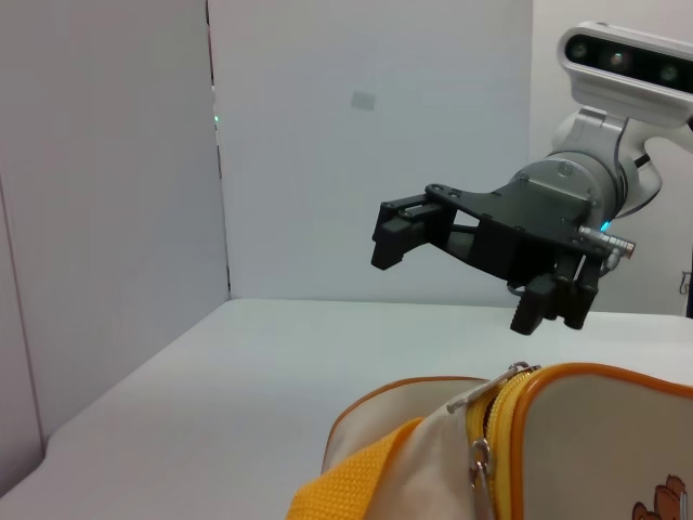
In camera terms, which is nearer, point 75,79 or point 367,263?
point 75,79

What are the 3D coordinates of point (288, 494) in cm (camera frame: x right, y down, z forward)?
(-3.5, 16.2, 46.5)

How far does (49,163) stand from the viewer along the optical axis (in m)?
0.55

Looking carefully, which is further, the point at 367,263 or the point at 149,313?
the point at 367,263

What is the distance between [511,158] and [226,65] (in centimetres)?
37.6

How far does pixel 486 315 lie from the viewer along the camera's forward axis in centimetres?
81.1

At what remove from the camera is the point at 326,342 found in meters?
0.74

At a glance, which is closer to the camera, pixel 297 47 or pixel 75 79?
pixel 75 79

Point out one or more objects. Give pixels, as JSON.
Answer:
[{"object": "zipper", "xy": [476, 463]}]

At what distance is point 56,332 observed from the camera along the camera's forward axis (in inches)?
22.04

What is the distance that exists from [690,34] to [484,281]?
42.34 inches

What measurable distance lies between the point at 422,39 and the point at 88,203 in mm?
432

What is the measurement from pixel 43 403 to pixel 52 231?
142 mm

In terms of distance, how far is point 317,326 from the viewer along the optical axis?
796 mm

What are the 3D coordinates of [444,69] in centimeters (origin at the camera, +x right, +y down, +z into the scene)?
(12.6, -23.1, 79.4)

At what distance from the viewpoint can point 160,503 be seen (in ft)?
1.51

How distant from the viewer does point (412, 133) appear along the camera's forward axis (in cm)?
82.0

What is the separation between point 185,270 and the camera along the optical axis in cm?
79.3
